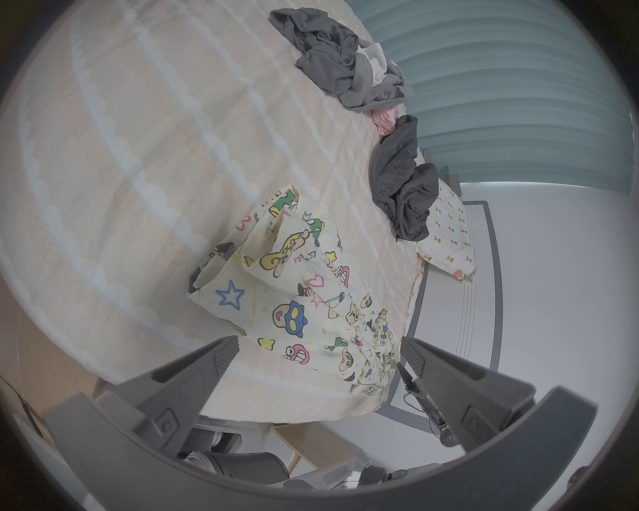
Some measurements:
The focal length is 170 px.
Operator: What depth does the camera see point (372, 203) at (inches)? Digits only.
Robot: 15.1
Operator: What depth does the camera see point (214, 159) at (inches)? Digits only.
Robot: 5.4
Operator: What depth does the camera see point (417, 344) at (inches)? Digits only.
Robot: 3.0
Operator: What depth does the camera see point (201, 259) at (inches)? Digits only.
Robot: 5.4
